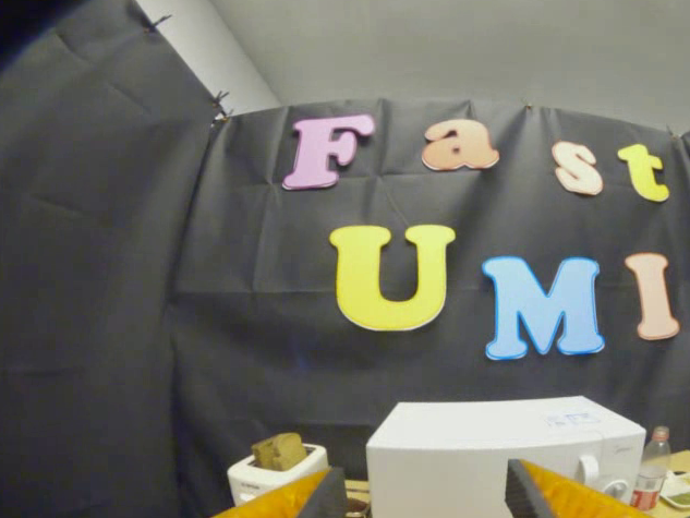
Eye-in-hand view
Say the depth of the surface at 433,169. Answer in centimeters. 110.2 centimeters
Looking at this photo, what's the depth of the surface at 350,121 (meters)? 1.234 meters
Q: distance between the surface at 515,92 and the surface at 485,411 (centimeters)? 260.8 centimeters
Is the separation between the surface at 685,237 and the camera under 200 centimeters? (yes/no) yes
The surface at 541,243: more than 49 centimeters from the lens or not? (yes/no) yes
